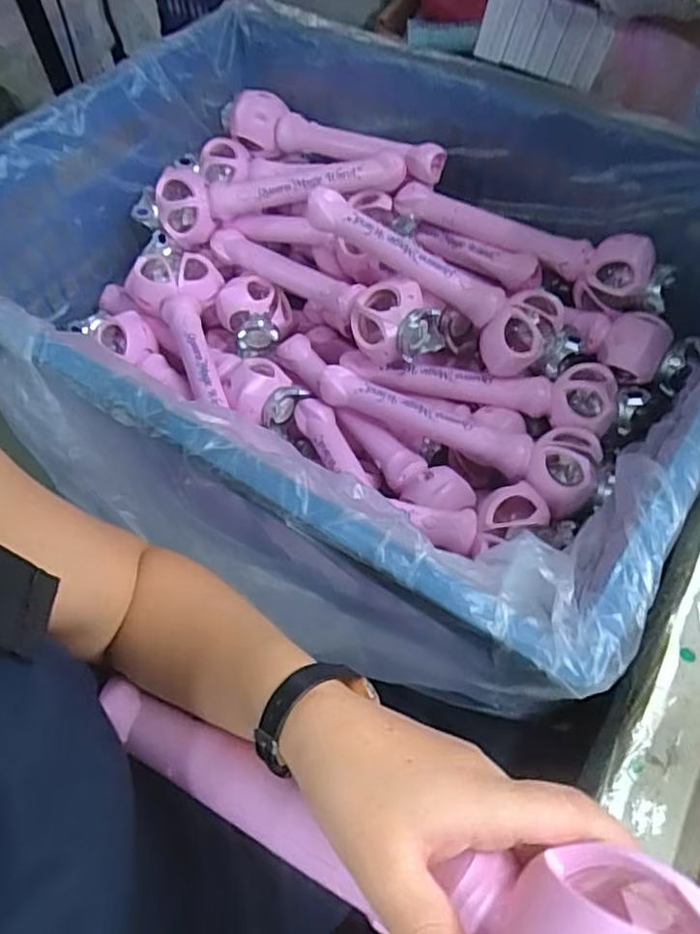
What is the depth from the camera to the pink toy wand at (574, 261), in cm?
80.7
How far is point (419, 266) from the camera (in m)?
0.72
